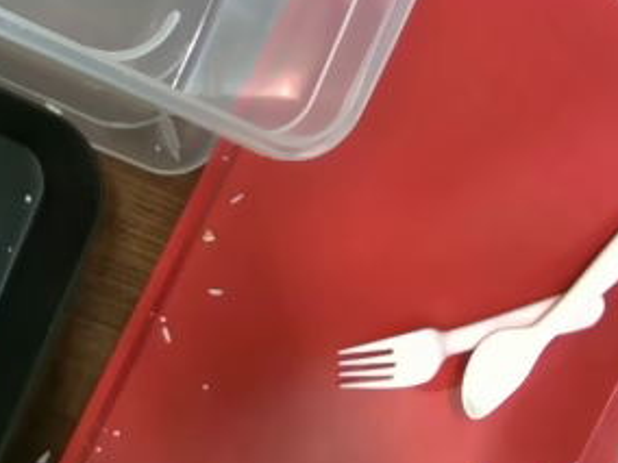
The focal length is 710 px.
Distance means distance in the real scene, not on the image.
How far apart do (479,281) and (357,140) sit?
0.099m

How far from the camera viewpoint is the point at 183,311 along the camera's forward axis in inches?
10.73

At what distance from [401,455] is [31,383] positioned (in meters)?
0.191

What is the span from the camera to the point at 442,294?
1.123 feet

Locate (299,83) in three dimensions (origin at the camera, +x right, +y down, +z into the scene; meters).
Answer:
(-0.004, -0.039, 0.194)

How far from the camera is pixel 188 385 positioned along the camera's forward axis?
0.278m

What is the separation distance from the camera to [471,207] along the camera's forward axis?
34.3 centimetres

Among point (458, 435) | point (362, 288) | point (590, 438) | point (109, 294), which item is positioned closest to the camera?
point (109, 294)

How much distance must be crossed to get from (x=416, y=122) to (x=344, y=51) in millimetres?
146

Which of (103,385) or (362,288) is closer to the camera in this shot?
(103,385)

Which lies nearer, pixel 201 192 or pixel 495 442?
pixel 201 192

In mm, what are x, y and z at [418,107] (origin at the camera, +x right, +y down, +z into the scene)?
(45, -53, 319)

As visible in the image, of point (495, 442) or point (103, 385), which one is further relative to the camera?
point (495, 442)

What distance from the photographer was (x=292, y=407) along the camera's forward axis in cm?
30.7

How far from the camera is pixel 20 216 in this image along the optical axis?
0.235m

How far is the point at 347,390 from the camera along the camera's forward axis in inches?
12.63

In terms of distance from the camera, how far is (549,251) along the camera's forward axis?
37.4 centimetres

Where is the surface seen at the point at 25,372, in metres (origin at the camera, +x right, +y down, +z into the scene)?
(-0.095, 0.047, 0.223)

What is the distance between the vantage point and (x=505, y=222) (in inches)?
14.02

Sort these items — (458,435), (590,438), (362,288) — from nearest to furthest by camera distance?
(362,288)
(458,435)
(590,438)

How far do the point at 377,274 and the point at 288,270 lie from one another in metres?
0.046

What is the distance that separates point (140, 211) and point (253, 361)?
8.1 centimetres

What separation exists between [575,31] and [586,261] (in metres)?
0.115
